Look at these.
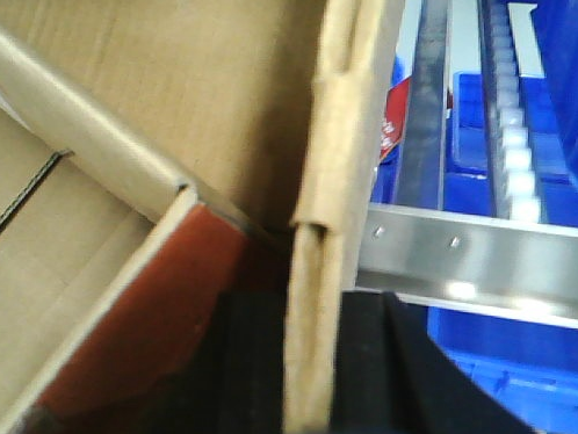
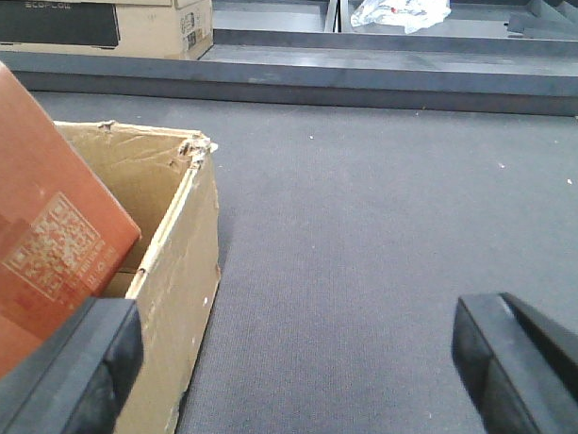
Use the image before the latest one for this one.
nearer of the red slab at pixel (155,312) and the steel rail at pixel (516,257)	the red slab
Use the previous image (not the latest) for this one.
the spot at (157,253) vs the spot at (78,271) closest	the spot at (157,253)
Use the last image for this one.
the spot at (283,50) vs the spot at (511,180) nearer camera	the spot at (511,180)
